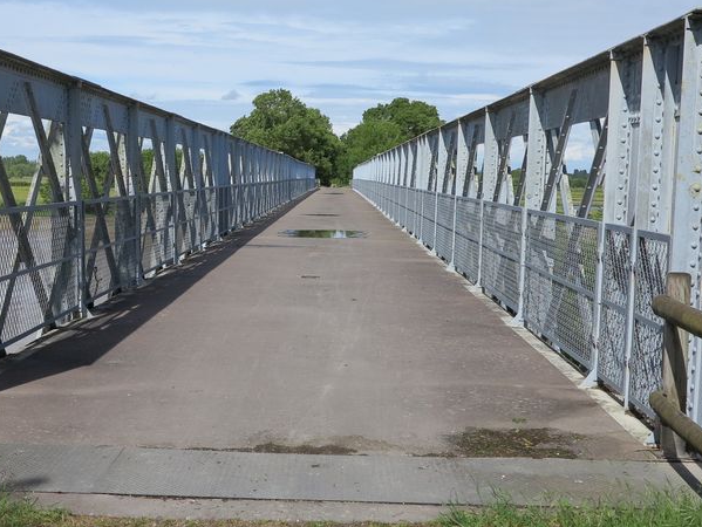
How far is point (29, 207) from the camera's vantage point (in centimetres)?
869

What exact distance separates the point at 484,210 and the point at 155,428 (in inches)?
322

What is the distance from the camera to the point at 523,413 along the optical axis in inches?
268

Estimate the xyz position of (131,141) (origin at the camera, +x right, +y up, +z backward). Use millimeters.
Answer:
(-3071, 1717, -13693)

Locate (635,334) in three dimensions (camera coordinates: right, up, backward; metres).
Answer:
(1.89, -0.47, -6.73)

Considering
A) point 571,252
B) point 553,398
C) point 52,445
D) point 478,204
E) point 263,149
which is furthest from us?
point 263,149

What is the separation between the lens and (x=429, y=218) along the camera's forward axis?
2120 centimetres

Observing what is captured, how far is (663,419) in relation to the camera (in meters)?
5.43

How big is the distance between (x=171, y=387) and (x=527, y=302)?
15.4ft

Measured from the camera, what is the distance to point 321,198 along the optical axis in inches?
2554

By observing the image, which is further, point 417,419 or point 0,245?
point 0,245

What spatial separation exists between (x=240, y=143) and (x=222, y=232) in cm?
646

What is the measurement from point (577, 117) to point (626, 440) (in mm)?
3888

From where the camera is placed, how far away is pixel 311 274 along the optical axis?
1565cm

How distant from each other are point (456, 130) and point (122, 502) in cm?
1435

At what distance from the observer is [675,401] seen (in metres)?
5.50

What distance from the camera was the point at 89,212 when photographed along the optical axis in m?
11.3

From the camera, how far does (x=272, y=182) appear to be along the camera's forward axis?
1637 inches

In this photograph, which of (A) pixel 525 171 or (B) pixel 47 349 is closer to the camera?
(B) pixel 47 349

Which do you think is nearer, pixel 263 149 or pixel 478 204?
pixel 478 204

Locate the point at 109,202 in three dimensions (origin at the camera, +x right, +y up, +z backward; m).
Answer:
(-2.98, 0.76, -12.05)

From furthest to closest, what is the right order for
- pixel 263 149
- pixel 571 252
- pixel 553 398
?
pixel 263 149 > pixel 571 252 > pixel 553 398

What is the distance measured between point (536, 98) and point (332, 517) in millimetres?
7173
